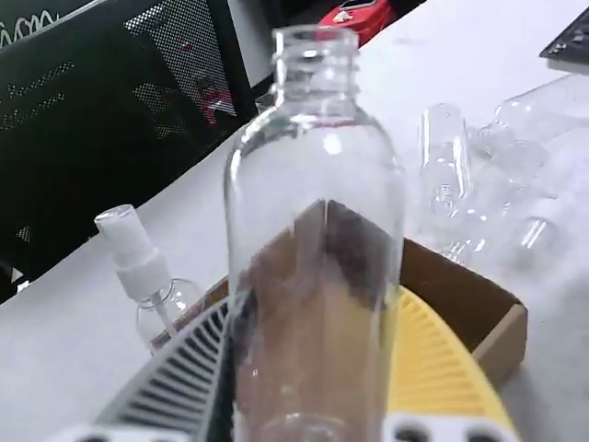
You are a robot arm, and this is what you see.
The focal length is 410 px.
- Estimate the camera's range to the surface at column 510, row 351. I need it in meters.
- 0.20 m.
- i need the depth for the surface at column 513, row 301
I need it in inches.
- 8 in.
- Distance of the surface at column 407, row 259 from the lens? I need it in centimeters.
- 25 cm.
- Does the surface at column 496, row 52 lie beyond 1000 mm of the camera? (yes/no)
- No.
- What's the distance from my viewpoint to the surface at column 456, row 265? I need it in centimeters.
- 23 cm.
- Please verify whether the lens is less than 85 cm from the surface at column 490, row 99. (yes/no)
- Yes.
